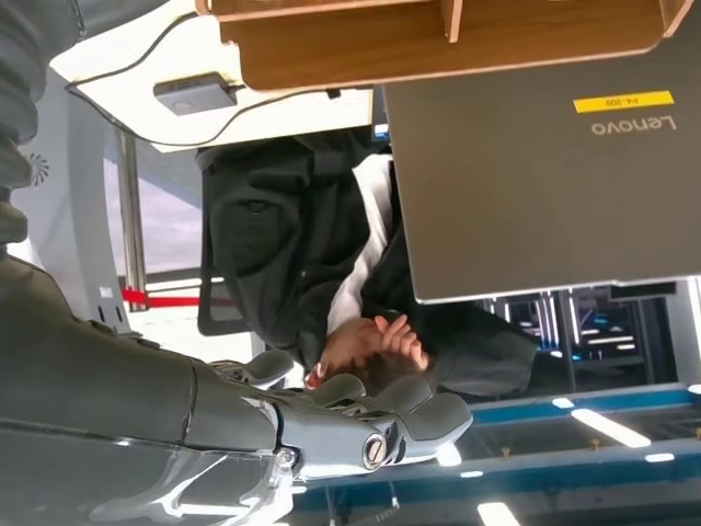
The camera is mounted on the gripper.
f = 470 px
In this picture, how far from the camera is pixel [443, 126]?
375 millimeters
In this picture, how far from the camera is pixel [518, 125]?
372 millimeters
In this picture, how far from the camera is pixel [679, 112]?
370 millimeters
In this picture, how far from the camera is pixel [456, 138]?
370 millimeters
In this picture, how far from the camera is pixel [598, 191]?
345 millimeters
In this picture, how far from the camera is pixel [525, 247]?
329 millimeters
